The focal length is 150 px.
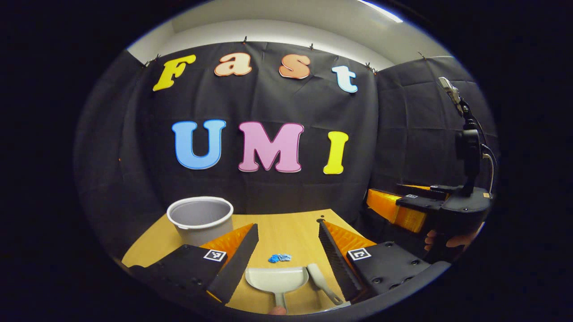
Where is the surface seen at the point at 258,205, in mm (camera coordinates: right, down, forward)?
(-151, 250, 720)

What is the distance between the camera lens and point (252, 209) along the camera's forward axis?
2.354 ft

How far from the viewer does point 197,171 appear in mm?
623

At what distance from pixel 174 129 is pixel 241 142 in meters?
0.392

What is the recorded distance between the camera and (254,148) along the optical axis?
2.181 feet

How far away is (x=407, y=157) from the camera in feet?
2.128

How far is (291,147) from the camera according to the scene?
0.704 metres

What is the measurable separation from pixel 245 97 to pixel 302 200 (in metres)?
0.691

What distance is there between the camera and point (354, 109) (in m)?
0.779

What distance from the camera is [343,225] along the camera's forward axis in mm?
592

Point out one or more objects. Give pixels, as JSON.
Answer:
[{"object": "wooden table", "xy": [147, 246]}, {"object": "grey-white garbage bin", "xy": [200, 219]}, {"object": "small pale broom", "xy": [322, 282]}, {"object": "pale dustpan", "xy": [276, 280]}]

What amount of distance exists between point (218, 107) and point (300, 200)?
2.328 feet

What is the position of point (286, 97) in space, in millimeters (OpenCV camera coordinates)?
(-1, -389, 672)

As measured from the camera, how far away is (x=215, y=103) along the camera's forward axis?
0.594 meters

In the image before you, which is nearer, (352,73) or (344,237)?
(344,237)

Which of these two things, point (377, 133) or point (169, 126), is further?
point (377, 133)

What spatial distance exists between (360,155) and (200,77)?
1097mm

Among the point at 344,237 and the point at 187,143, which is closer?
the point at 344,237
